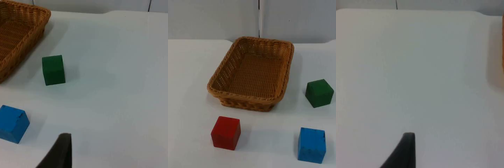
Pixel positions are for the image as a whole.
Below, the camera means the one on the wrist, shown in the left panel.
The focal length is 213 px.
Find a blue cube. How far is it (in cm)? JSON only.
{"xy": [9, 124], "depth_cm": 39.3}
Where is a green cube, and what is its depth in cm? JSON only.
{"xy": [53, 69], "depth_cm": 48.3}
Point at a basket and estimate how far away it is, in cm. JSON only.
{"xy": [0, 39], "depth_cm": 62.1}
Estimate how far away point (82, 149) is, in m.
0.41
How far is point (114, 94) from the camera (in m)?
0.49
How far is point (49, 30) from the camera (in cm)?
65.7
